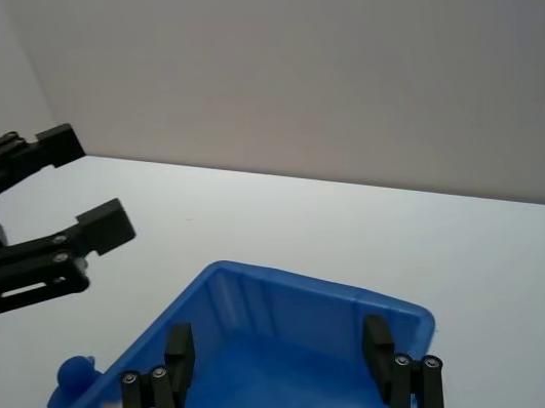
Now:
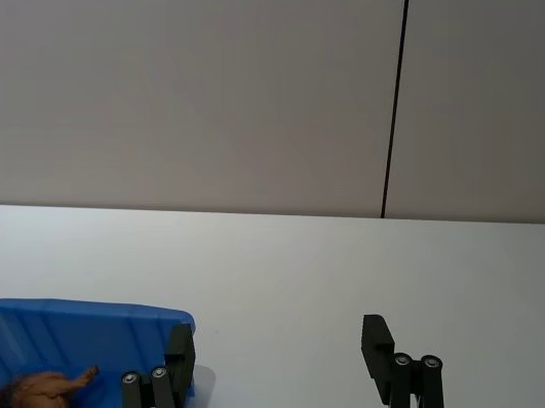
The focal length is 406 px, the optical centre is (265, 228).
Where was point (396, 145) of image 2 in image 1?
out of view
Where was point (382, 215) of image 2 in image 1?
out of view
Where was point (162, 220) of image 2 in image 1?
[367, 196]
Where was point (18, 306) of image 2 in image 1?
[241, 270]
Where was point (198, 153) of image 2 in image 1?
[420, 122]
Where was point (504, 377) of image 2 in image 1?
out of view
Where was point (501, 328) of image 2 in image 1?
out of view
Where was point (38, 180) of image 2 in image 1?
[246, 147]
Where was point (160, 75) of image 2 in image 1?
[390, 31]
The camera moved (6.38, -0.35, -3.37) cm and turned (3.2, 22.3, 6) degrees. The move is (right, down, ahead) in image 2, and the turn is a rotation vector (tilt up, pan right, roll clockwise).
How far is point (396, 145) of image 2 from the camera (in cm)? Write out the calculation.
In image 1: out of view, so can't triangulate
Depth ≈ 48.0 cm
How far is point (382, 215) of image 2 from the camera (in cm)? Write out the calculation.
In image 1: out of view, so can't triangulate
Depth ≈ 53.8 cm
